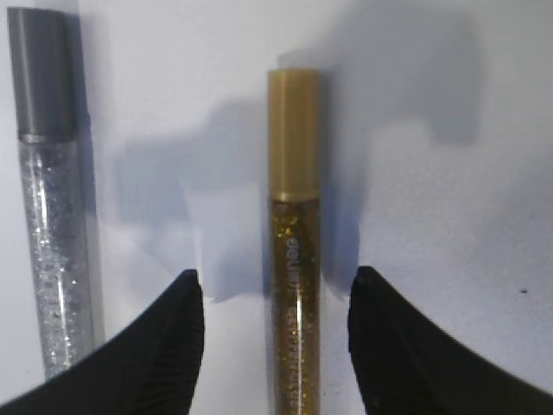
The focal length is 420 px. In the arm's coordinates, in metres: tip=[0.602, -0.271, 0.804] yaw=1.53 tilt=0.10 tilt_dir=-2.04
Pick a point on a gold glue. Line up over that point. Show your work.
Gold glue: pixel (294, 243)
Spot straight below the gripper: (274, 280)
Gap right in the image ≈ 0.006 m
Gap up in the image ≈ 0.014 m
Image right, in the arm's axes = (cos(yaw), sin(yaw)) = (cos(1.53), sin(1.53)) = (0.041, 0.999)
Image up, in the arm's axes = (-sin(yaw), cos(yaw)) = (-0.999, 0.041)
Move = gap right × image right + gap up × image up = 0.006 × (0.041, 0.999) + 0.014 × (-0.999, 0.041) = (-0.014, 0.007) m
Target = tip + move = (0.602, -0.271) + (-0.014, 0.007) = (0.588, -0.264) m
Distance to move = √((-0.014)² + 0.007²) = 0.016 m
Lined up already (within 0.02 m)? 0.016 < 0.02, so yes
